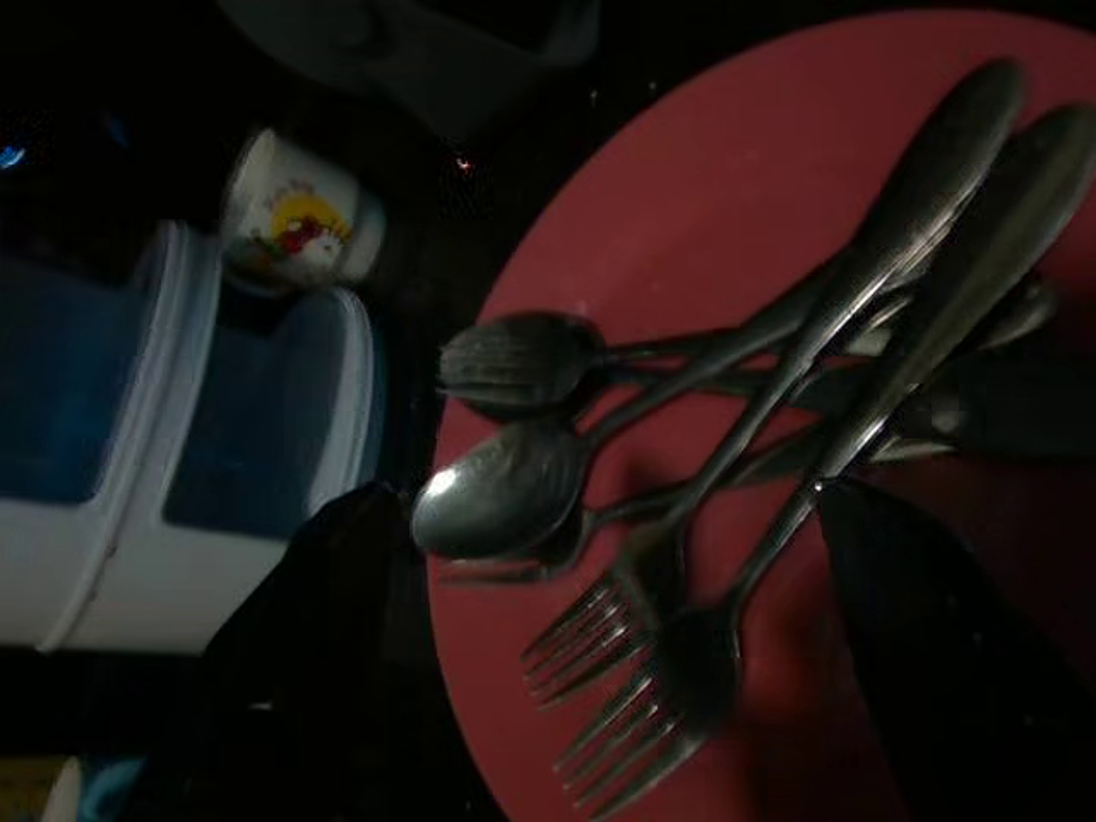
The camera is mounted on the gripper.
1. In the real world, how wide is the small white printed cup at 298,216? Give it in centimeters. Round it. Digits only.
11
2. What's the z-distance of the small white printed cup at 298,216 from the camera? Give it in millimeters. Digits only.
413
